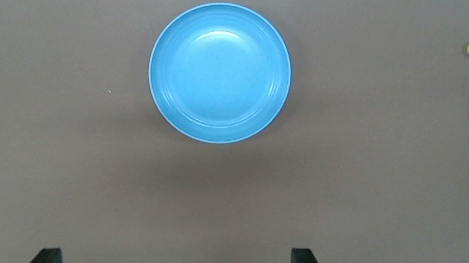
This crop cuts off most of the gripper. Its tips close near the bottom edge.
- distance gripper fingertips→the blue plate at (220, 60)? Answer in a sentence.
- The gap between the jaw tips and the blue plate is about 16 inches.
